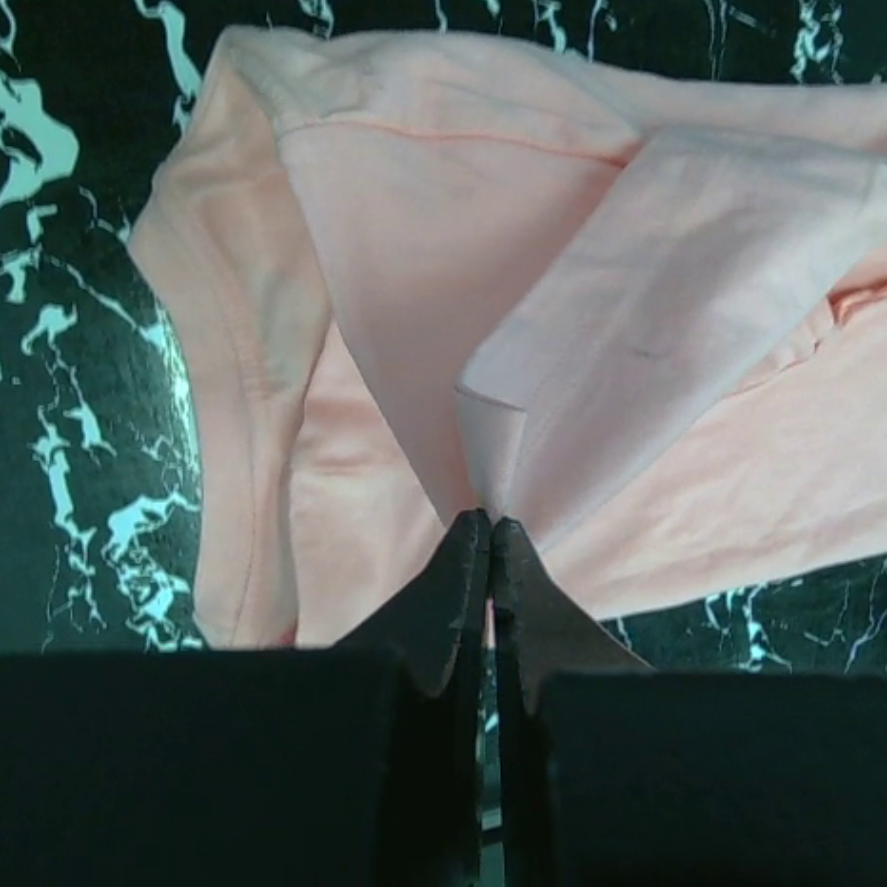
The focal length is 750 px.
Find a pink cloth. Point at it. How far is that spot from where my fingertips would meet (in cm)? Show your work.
Where the fingertips would meet: at (493, 533), depth ≈ 14.9 cm
Pink cloth: at (731, 335), depth ≈ 24.2 cm
Ahead = object depth - fingertip depth = 24.2 - 14.9 = 9.3 cm
Right of the fingertips ≈ 7.6 cm
Down from the fingertips ≈ -5.2 cm
Distance = sqrt(ahead^2 + right^2 + down^2) = sqrt(9.3^2 + 7.6^2 + (-5.2)^2) = 13.1 cm
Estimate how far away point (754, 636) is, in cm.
36.4
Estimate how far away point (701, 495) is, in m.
0.33
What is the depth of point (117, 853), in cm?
2.9
